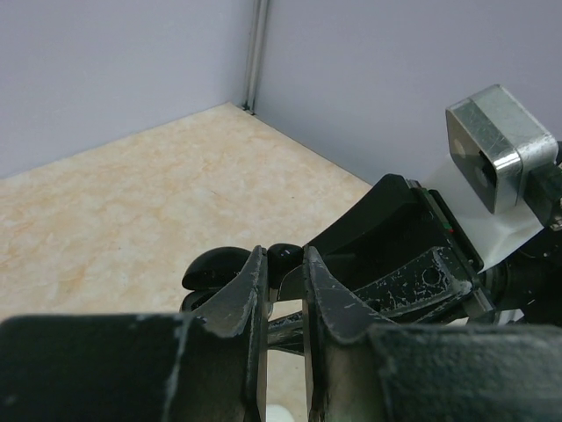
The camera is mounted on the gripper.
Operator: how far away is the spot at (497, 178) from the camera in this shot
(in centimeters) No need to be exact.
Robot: 13 centimeters
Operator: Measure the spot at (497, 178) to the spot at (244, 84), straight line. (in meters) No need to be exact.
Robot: 0.86 meters
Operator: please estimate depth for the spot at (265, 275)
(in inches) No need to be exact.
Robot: 5 inches
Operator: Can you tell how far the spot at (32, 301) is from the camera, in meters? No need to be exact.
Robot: 0.42 meters
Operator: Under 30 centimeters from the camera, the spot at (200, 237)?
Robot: no
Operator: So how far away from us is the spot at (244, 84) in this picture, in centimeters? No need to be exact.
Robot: 90 centimeters
